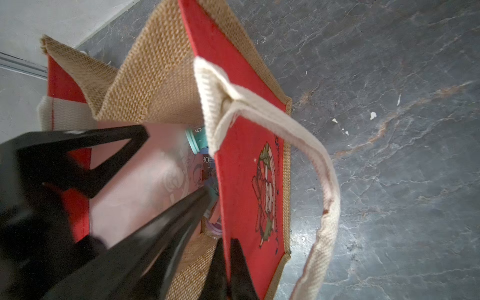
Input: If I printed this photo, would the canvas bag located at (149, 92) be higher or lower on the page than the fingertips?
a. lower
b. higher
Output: b. higher
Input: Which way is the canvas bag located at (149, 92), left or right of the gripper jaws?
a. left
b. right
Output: a. left
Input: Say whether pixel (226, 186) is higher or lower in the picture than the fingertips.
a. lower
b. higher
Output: b. higher
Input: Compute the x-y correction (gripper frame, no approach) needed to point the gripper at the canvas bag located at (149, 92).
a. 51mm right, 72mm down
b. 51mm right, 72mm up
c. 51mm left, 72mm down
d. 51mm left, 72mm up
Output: d. 51mm left, 72mm up
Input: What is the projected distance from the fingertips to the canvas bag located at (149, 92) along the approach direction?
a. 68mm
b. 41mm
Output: b. 41mm
